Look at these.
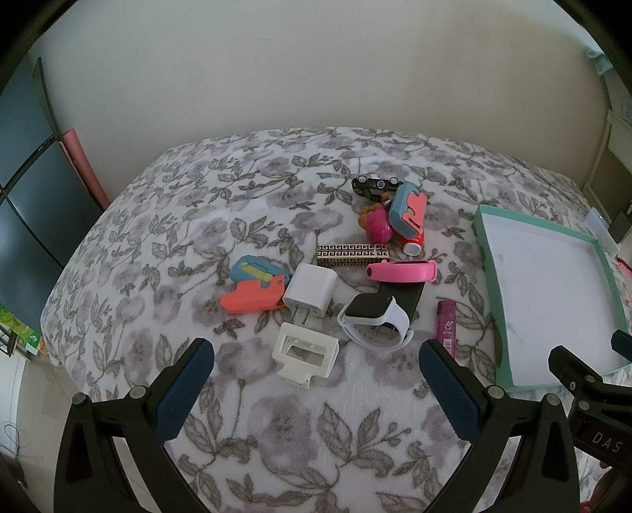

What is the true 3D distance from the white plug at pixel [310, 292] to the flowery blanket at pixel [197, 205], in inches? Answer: 11.6
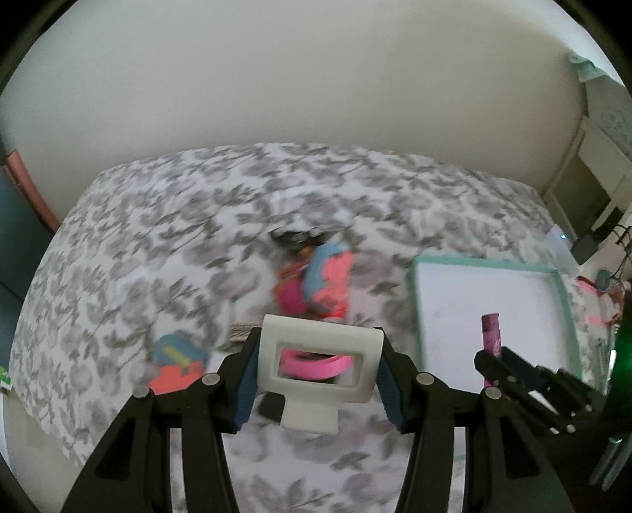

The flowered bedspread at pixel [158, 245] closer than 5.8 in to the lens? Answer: No.
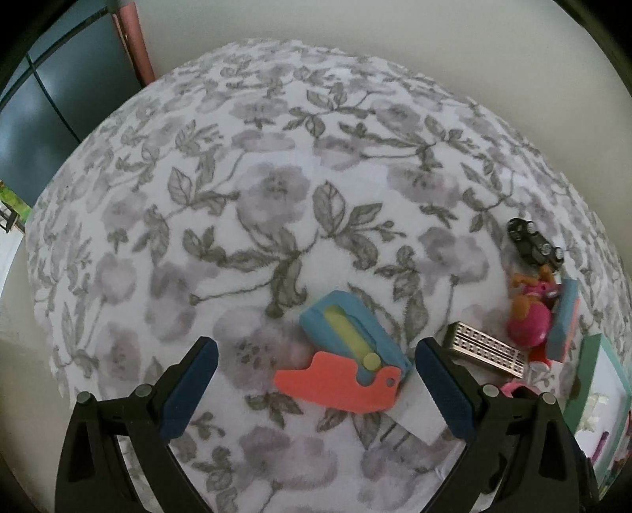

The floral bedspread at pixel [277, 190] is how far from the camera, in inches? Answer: 7.6
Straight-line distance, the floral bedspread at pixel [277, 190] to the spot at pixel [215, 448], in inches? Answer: 8.0
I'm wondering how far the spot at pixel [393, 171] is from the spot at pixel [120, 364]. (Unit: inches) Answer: 11.4
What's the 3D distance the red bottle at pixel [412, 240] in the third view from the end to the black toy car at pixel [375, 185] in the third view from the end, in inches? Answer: 4.0
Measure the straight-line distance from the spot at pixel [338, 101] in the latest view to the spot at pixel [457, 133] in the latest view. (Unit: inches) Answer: 6.1
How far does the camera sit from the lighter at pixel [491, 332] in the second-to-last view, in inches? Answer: 6.0
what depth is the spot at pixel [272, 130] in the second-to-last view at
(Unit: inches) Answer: 18.1
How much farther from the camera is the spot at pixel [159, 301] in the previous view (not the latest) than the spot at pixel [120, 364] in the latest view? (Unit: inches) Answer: 5.3
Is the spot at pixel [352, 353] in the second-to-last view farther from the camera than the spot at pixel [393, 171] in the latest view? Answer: No.
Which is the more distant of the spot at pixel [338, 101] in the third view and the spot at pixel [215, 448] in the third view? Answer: spot at pixel [338, 101] in the third view
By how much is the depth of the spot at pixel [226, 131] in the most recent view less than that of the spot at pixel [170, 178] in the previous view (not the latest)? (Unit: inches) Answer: 7.6
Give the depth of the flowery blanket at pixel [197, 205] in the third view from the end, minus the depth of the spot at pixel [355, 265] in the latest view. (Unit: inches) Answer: 8.6
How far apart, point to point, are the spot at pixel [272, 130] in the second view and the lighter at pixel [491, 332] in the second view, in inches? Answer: 20.7
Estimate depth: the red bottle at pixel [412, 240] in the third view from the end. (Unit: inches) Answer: 10.0
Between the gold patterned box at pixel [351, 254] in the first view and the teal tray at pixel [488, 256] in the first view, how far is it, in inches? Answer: 6.3
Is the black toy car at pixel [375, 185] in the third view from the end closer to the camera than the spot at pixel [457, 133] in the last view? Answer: No.
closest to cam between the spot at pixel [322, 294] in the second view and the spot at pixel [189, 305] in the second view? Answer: spot at pixel [322, 294] in the second view
